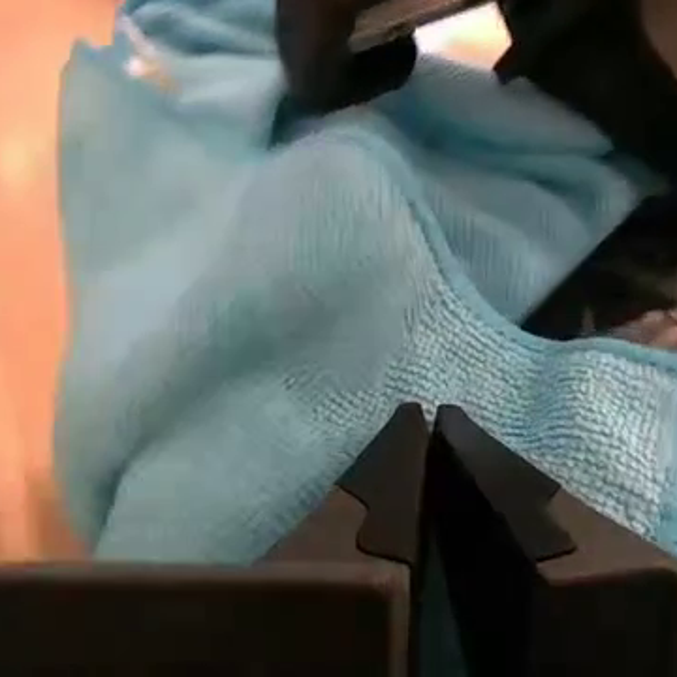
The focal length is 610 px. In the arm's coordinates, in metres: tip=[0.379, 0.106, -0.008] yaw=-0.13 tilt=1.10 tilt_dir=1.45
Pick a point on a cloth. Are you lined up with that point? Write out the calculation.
Cloth: pixel (555, 424)
Going straight down, the gripper lands at: (441, 448)
Offset right in the image ≈ 0.021 m
Offset up in the image ≈ 0.002 m
Image right, in the arm's axes = (cos(yaw), sin(yaw)) = (cos(-0.13), sin(-0.13)) = (0.992, -0.130)
Image up, in the arm's axes = (-sin(yaw), cos(yaw)) = (0.130, 0.992)
Move = offset right × image right + offset up × image up = 0.021 × (0.992, -0.130) + 0.002 × (0.130, 0.992) = (0.021, -0.001) m
Goal = tip + move = (0.379, 0.106) + (0.021, -0.001) = (0.400, 0.105) m
Length of the move = √(0.021² + (-0.001)²) = 0.021 m
Lined up (within 0.02 m)? 0.021 ≥ 0.02, so no
